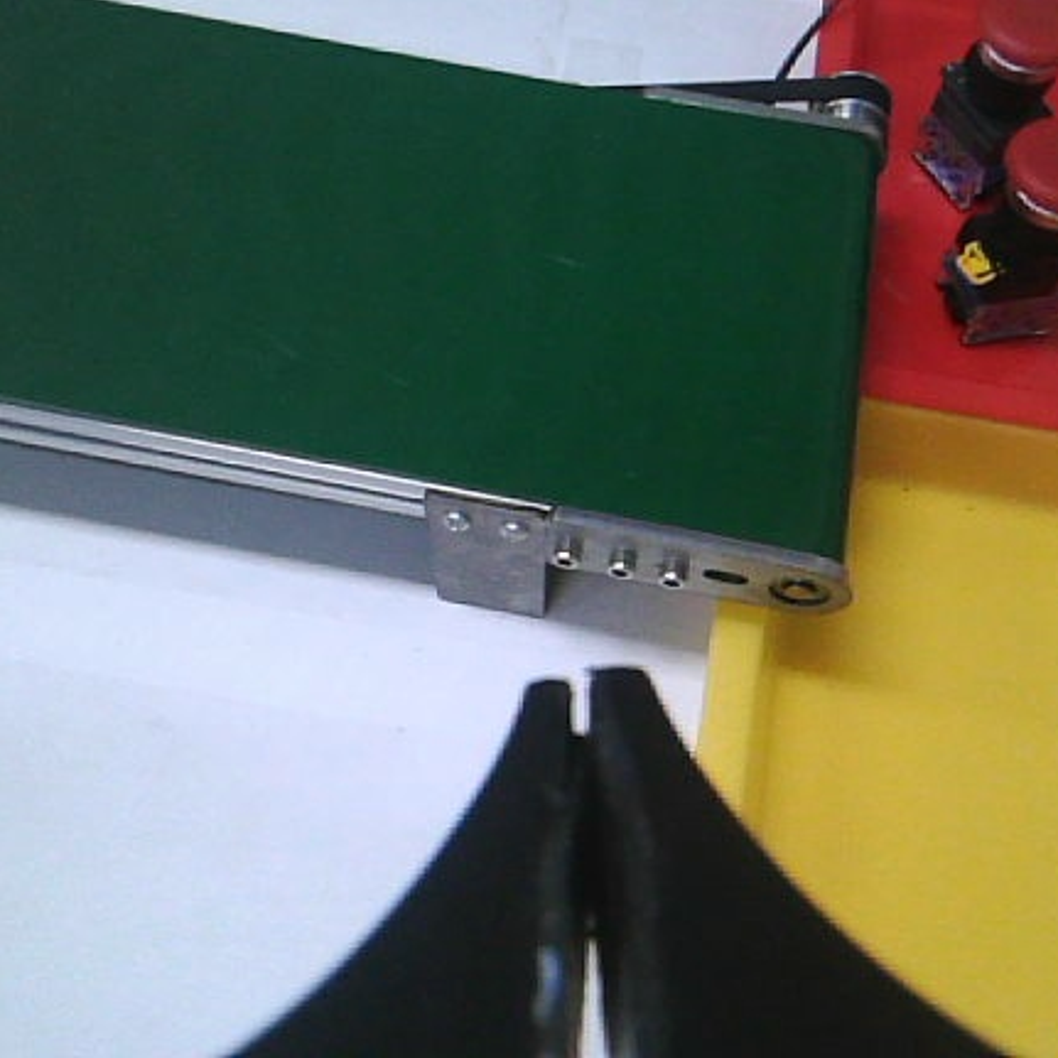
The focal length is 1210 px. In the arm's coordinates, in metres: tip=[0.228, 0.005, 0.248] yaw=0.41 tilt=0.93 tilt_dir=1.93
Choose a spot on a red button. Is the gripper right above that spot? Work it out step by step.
Red button: at (1034, 20)
Going straight down, the gripper lands at: (553, 1057)
Offset right in the image ≈ 0.160 m
Offset up in the image ≈ 0.297 m
Image right, in the arm's axes = (cos(yaw), sin(yaw)) = (cos(0.41), sin(0.41)) = (0.917, 0.399)
Image up, in the arm's axes = (-sin(yaw), cos(yaw)) = (-0.399, 0.917)
Move = offset right × image right + offset up × image up = 0.160 × (0.917, 0.399) + 0.297 × (-0.399, 0.917) = (0.028, 0.336) m
Target = tip + move = (0.228, 0.005) + (0.028, 0.336) = (0.256, 0.341) m
Length of the move = √(0.028² + 0.336²) = 0.337 m
Lined up (within 0.02 m)? 0.337 ≥ 0.02, so no
